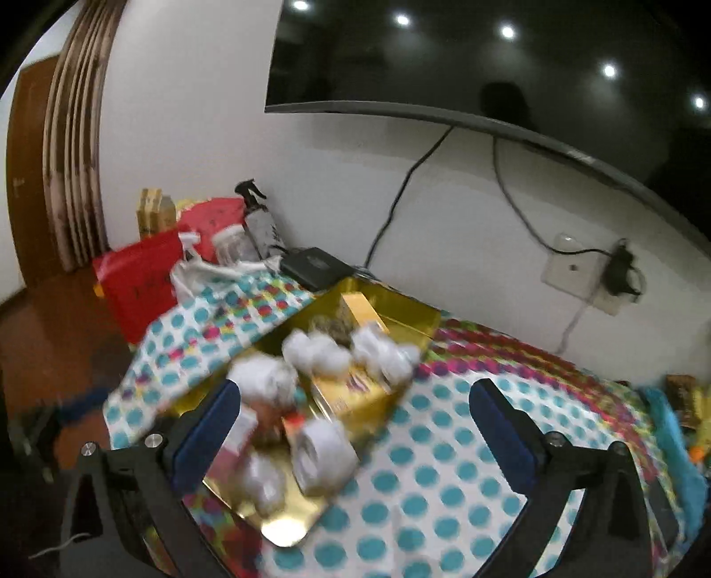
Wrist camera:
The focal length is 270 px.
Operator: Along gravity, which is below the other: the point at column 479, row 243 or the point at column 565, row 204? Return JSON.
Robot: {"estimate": "point at column 479, row 243"}
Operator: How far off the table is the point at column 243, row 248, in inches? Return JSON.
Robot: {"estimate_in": 1.8}
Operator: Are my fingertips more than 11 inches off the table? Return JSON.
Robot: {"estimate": false}
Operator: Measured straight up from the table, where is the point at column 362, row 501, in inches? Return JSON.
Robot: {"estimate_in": 0.0}
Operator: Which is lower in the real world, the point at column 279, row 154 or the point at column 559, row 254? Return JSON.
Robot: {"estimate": "point at column 559, row 254"}
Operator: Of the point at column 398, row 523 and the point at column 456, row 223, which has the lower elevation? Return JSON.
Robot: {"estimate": "point at column 398, row 523"}
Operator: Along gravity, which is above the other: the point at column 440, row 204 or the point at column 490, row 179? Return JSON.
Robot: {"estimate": "point at column 490, row 179"}
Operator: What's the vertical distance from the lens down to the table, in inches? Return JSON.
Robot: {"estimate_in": 9.7}
